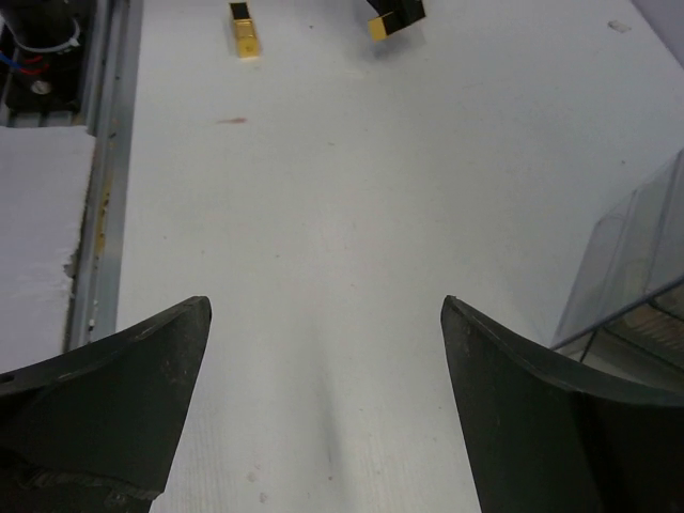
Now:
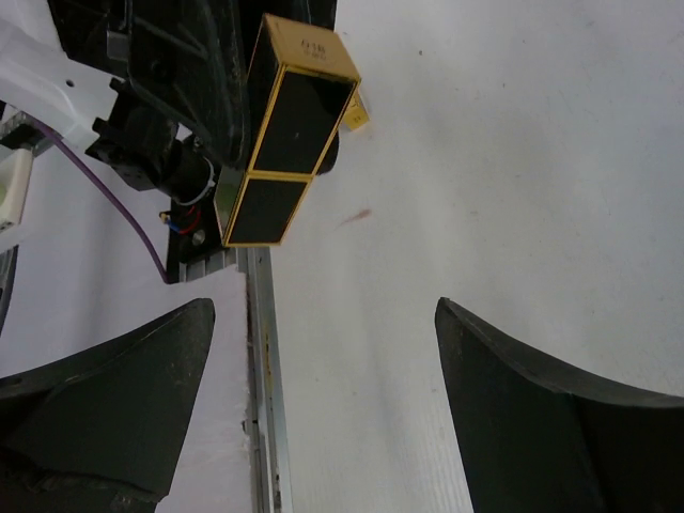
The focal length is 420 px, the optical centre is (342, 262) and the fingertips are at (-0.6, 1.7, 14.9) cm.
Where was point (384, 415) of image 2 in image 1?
[229, 271]
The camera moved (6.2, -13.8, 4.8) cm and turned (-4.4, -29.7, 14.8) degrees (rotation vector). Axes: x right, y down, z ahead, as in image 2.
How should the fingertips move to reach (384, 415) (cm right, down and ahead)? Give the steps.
Same point in image 1: (229, 271)
Lens distortion: small
Corrected for the turn = (229, 271) rotated by (4.4, 29.7, -14.8) degrees = (451, 238)
Shift in y = 238 − 415 = -177 px
Pixels from centre = 238 − 262 = -24 px
Depth = (focal length × move down − pixels from centre × move ahead) ÷ shift = (420 × (-13.8) − (-24) × 4.8) ÷ (-177) = (-5796 − (-115.2)) ÷ (-177) = -5680.8 ÷ (-177) = 32.1 cm
Right of the camera = (x − centre x) × depth ÷ focal length = (384 − 342) × 32.1 ÷ 420 = 3.2 cm
Down from the camera = (y − centre y) × depth ÷ focal length = (415 − 262) × 32.1 ÷ 420 = 11.7 cm
From the fingertips = (right, down, depth) − fingertips = (3.2, 11.7, 32.1) − (-0.6, 1.7, 14.9) = (3.8, 10.0, 17.2) cm
Between the fingers? no
